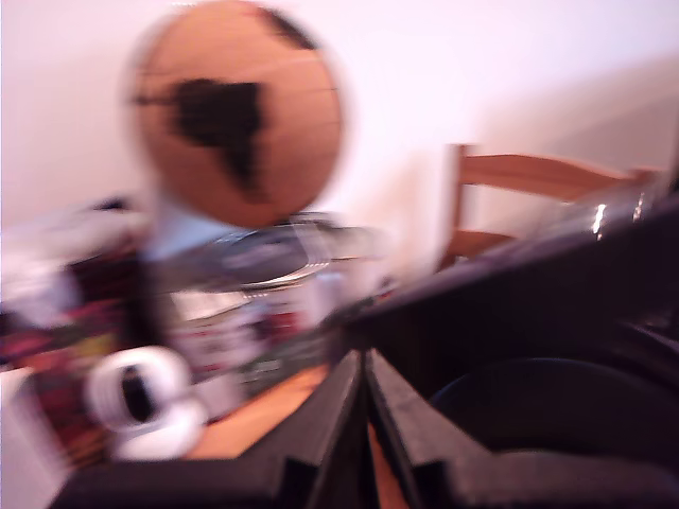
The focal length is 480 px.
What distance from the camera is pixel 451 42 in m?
0.877

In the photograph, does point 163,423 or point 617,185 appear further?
point 617,185

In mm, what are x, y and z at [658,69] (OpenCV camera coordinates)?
(785, -458, 1198)

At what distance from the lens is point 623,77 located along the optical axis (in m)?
1.137

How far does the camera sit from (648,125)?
1233mm

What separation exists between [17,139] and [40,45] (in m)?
0.095

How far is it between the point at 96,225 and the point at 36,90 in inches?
6.20

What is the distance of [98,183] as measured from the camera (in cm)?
52.1

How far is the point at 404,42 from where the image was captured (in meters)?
0.830

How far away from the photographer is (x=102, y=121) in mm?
509

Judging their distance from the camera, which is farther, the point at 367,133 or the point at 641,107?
the point at 641,107

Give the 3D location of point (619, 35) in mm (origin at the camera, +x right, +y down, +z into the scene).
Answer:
(627, -495, 1094)

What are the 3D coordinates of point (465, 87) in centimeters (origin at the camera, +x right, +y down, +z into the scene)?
(23.2, -31.5, 91.6)

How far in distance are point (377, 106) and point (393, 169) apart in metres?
0.116

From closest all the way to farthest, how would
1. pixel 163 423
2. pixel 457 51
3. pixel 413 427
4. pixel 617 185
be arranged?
pixel 413 427 < pixel 163 423 < pixel 617 185 < pixel 457 51

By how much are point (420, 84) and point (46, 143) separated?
0.611 meters

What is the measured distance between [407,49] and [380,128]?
0.142 m

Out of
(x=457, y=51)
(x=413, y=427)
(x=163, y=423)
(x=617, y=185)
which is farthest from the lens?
(x=457, y=51)

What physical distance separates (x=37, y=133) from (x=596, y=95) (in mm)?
1110

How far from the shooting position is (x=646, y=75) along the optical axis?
3.873 ft

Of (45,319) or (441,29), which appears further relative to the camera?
(441,29)

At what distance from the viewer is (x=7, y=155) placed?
0.476 m

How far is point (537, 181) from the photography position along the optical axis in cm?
72.1
